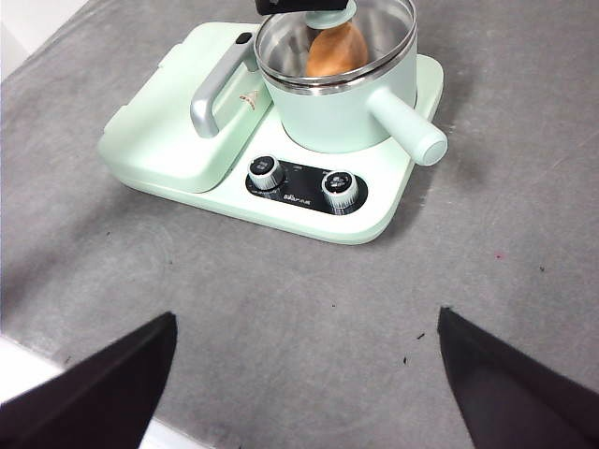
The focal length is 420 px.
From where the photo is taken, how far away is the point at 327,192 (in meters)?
0.394

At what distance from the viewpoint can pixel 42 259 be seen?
53.3 cm

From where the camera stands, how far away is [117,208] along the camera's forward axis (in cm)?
55.3

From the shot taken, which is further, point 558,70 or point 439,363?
point 558,70

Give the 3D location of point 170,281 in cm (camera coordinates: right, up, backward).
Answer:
(-15.1, -6.5, -46.9)

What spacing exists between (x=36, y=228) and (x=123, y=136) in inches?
7.82

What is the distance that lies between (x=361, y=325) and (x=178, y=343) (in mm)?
185

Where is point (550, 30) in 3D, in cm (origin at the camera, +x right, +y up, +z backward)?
(31.7, 25.1, -55.0)

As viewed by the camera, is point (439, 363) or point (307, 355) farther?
point (307, 355)

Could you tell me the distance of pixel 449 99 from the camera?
0.523 meters

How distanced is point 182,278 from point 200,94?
19.8 centimetres

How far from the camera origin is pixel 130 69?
29.05 inches

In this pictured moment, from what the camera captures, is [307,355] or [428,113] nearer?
[307,355]

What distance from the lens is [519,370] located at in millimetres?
86

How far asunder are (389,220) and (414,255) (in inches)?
1.86

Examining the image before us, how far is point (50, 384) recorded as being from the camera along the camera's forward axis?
0.270 ft

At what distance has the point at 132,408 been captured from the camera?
0.320ft

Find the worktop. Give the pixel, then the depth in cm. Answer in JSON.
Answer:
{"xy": [281, 317], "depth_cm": 41.5}
